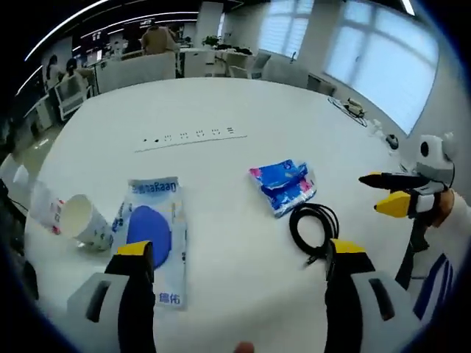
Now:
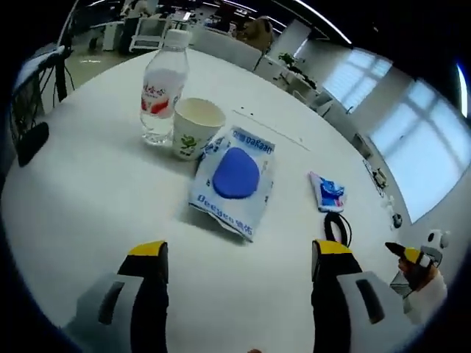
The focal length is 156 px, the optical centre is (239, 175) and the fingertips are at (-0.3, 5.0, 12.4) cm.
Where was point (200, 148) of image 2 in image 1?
[102, 238]
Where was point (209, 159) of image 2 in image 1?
[118, 239]
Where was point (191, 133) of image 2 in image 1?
[81, 240]
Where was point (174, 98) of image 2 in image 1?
[55, 217]
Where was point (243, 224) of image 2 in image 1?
[169, 294]
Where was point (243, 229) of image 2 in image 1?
[169, 300]
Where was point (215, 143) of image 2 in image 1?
[119, 215]
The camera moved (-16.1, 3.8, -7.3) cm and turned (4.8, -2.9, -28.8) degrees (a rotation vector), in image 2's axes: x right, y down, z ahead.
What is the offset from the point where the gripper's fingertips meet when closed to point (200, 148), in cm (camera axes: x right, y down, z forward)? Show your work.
Match in image 1: (102, 238)
Lens distortion: too large to triangulate
Estimated depth ~ 22.1 cm
Right of the camera ~ -5.8 cm
Down from the camera ~ -3.9 cm
Offset = (right, down, depth) - fingertips = (-5.8, -3.9, 22.1) - (-0.3, 5.0, 12.4) = (-5.5, -8.9, 9.7) cm
Between the fingers? no
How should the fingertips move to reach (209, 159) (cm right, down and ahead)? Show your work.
Match in image 1: (118, 239)
Lens distortion: too large to triangulate
Estimated depth ~ 24.7 cm
Right of the camera ~ -4.9 cm
Down from the camera ~ -2.5 cm
Offset = (right, down, depth) - fingertips = (-4.9, -2.5, 24.7) - (-0.3, 5.0, 12.4) = (-4.6, -7.5, 12.3) cm
Between the fingers? no
